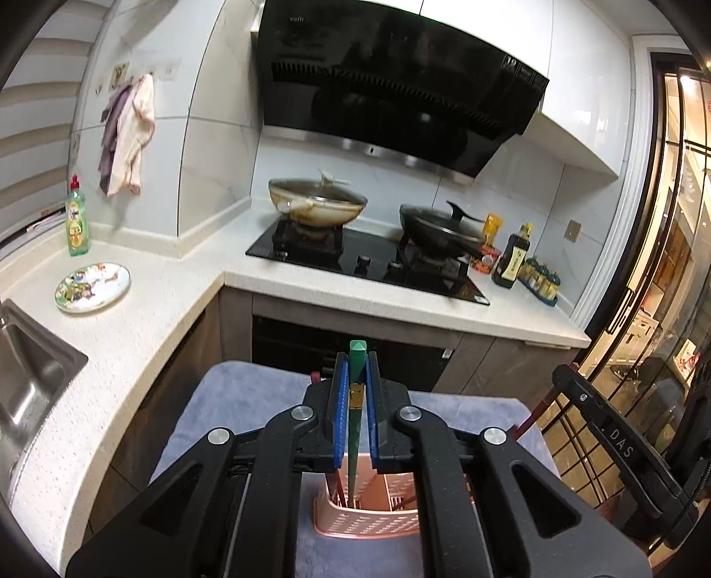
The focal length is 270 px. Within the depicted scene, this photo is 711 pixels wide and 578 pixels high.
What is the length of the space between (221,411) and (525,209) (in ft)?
4.762

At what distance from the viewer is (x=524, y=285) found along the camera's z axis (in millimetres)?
1139

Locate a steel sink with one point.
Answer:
(31, 378)

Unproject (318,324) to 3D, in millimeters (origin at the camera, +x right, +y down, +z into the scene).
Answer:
(-100, 94, 713)

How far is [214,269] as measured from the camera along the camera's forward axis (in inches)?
23.76

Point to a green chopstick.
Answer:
(355,427)

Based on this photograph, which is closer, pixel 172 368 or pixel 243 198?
pixel 172 368

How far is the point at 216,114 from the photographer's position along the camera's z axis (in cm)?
56.5

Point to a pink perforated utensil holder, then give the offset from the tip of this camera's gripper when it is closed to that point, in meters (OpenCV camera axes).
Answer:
(365, 518), offset (0.008, 0.182, 0.060)

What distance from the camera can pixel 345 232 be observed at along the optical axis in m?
1.068

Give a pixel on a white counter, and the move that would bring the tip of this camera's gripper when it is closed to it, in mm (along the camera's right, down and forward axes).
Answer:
(147,320), offset (-383, 24, 260)

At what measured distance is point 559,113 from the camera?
57.8cm

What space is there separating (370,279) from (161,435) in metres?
0.649

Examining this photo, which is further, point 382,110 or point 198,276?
point 382,110

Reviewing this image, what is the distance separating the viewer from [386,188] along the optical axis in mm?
1110

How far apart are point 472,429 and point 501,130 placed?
0.935m

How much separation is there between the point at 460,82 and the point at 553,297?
0.964 metres

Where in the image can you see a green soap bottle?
(77,218)

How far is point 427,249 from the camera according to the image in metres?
0.883

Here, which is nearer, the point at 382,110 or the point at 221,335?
the point at 221,335

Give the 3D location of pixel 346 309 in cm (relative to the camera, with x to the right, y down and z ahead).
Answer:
(-2.5, 5.1, 67.7)

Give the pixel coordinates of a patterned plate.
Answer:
(93, 286)

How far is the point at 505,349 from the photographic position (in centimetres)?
78.8
